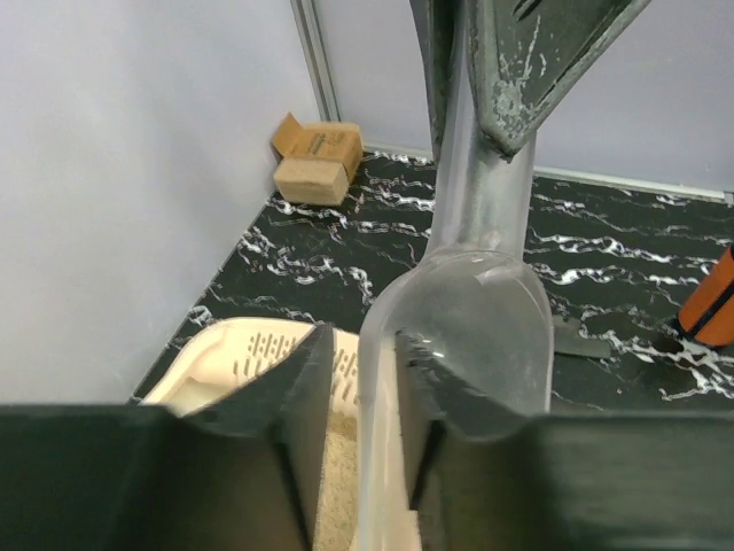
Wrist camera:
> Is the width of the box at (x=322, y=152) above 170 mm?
No
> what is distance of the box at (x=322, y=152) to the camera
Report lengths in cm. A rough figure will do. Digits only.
71
